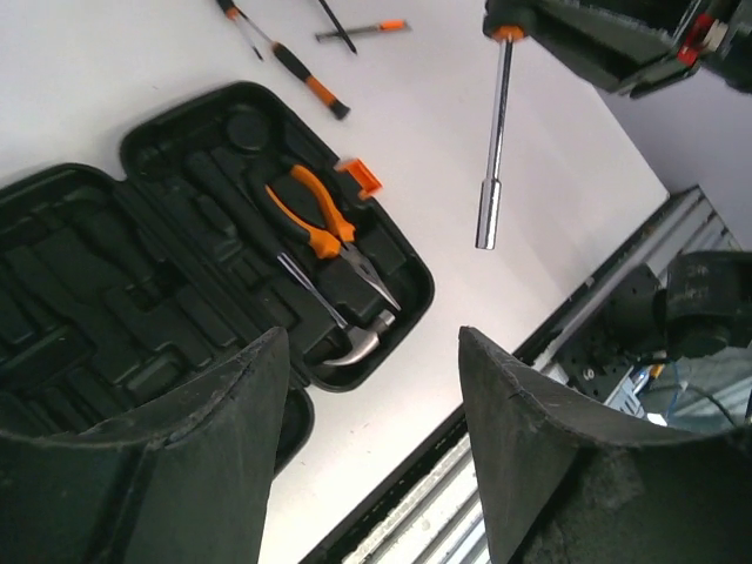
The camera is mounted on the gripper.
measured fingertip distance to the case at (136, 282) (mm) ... 238
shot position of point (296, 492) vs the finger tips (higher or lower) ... lower
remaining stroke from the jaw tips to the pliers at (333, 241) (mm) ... 187
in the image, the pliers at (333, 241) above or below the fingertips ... above
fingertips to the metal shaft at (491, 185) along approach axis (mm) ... 97
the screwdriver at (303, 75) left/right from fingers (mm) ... left 69
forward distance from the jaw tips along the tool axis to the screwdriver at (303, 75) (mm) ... 354
